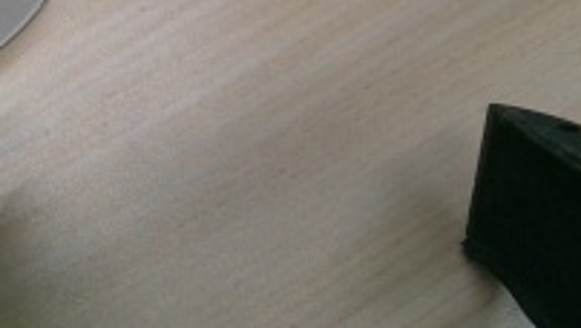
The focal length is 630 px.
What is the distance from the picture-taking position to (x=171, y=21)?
4.70 inches

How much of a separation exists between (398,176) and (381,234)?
1.1 cm

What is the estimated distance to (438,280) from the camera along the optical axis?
0.108m

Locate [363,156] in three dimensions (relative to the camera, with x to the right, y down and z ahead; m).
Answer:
(0.012, -0.001, 0.115)

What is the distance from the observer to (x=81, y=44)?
0.374ft

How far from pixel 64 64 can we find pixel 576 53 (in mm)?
99

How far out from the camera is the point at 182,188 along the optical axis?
0.350ft

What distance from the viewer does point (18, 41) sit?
11.2 cm

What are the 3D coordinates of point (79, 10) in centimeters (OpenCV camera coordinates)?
(-4.2, -3.0, 11.7)

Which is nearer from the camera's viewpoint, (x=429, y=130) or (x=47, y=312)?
(x=47, y=312)

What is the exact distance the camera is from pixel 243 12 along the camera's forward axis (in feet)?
0.403

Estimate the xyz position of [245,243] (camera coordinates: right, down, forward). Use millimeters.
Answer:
(-8, 13, 105)

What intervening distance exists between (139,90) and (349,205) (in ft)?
0.139

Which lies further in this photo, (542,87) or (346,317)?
(542,87)

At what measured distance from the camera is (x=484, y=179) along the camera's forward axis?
0.094 metres

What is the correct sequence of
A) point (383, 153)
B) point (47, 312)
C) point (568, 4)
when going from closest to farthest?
point (47, 312)
point (383, 153)
point (568, 4)

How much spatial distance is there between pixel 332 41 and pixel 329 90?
0.44 inches

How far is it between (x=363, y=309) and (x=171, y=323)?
0.030 meters

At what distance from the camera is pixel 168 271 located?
3.96 inches

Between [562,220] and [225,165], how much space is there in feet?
0.168

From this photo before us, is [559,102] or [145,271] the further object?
[559,102]

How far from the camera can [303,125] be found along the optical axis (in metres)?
0.115

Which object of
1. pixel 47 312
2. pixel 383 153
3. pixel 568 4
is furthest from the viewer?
pixel 568 4
